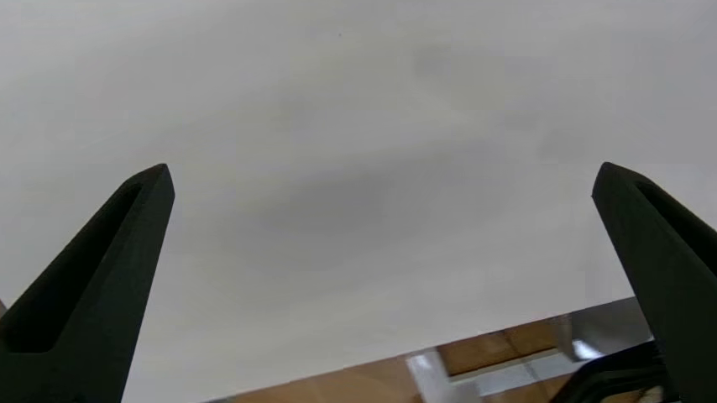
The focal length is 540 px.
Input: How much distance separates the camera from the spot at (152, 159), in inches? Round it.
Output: Roughly 9 inches from the viewpoint.
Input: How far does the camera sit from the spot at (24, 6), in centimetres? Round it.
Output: I'd say 20 centimetres.
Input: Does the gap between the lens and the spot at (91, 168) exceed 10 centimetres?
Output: yes
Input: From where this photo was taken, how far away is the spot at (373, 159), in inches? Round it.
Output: 9 inches or so.
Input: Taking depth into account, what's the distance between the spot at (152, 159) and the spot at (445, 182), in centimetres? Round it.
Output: approx 13 centimetres
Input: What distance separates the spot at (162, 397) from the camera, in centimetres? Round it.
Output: Looks like 29 centimetres.
